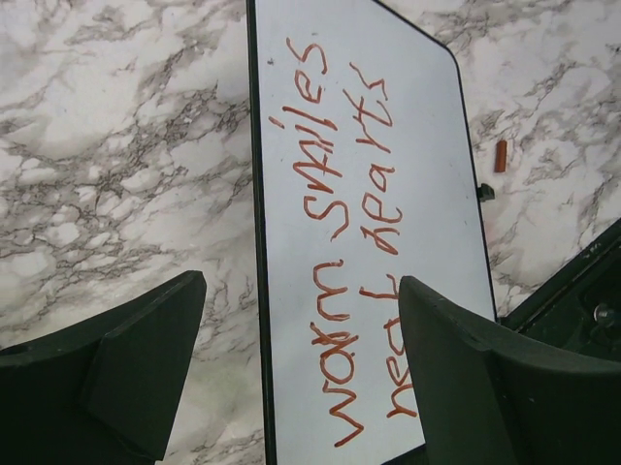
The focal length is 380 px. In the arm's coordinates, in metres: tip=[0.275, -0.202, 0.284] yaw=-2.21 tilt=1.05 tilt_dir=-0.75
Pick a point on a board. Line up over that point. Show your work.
Board: pixel (365, 181)
Spot straight below the gripper: (277, 290)
Gap right in the image ≈ 0.077 m
Gap up in the image ≈ 0.091 m
Image right, in the arm's axes = (cos(yaw), sin(yaw)) = (cos(-2.21), sin(-2.21)) = (-0.597, -0.803)
Image up, in the arm's axes = (-sin(yaw), cos(yaw)) = (0.803, -0.597)
Move = gap right × image right + gap up × image up = 0.077 × (-0.597, -0.803) + 0.091 × (0.803, -0.597) = (0.027, -0.116) m
Goal = tip + move = (0.275, -0.202) + (0.027, -0.116) = (0.302, -0.318) m
Length of the move = √(0.027² + (-0.116)²) = 0.119 m
Lined up before moving (within 0.02 m)? 0.119 ≥ 0.02, so no
